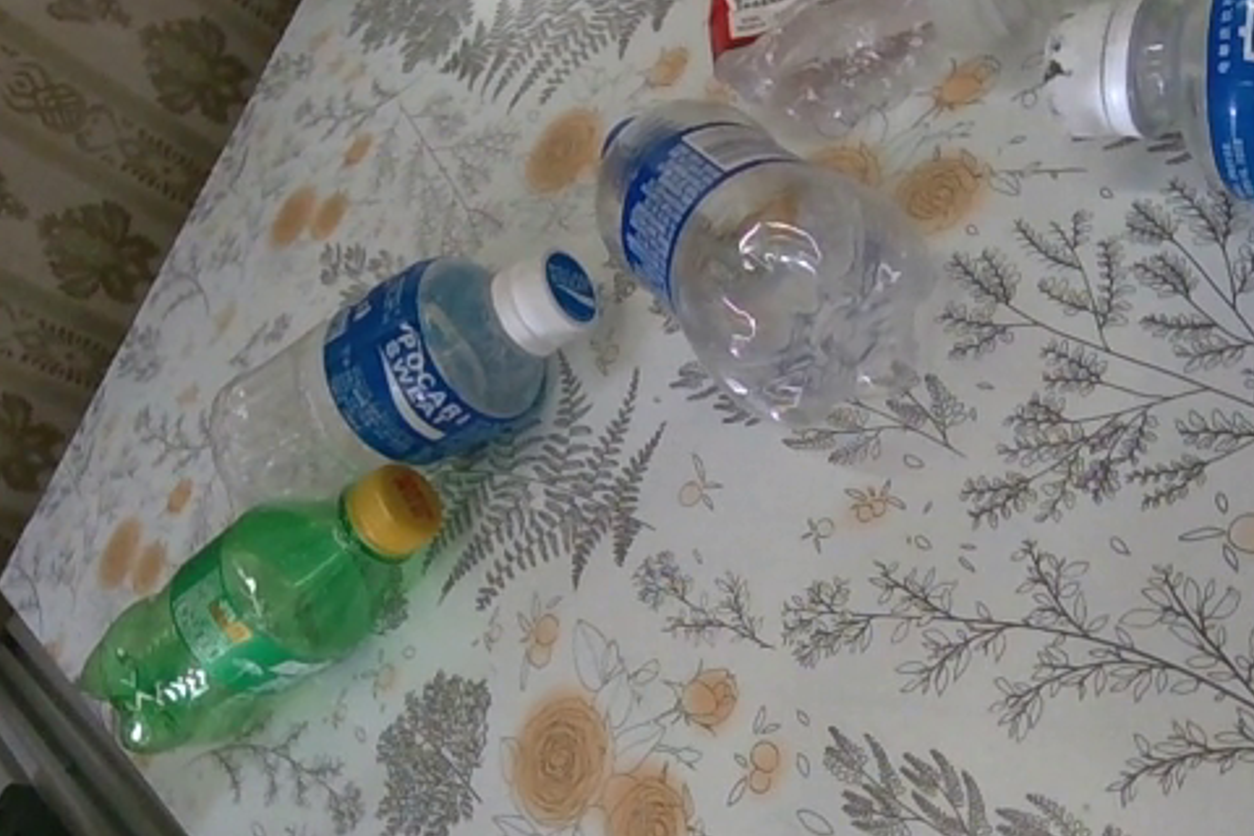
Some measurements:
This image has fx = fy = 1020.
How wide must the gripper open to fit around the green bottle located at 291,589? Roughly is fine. I'd estimate 0.06 m.
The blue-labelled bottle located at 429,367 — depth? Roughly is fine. 0.33 m or so.
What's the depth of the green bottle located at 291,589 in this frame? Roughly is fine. 0.35 m from the camera.
